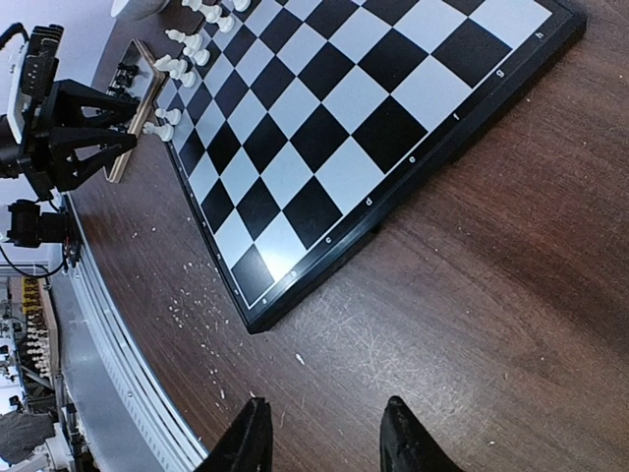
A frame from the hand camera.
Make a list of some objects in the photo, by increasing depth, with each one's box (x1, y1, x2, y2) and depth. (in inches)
black and white chessboard: [156, 0, 585, 331], 7.7 in
white chess piece: [183, 46, 210, 67], 10.3 in
white chess piece: [165, 30, 202, 51], 10.6 in
white chess piece: [154, 54, 188, 75], 10.6 in
white chess piece: [169, 70, 197, 88], 10.7 in
white chess piece: [155, 108, 182, 126], 11.3 in
white chess piece: [143, 122, 174, 142], 11.5 in
wooden tray: [104, 39, 165, 183], 14.6 in
black chess piece: [117, 62, 139, 78], 15.6 in
black chess piece: [114, 73, 133, 88], 16.1 in

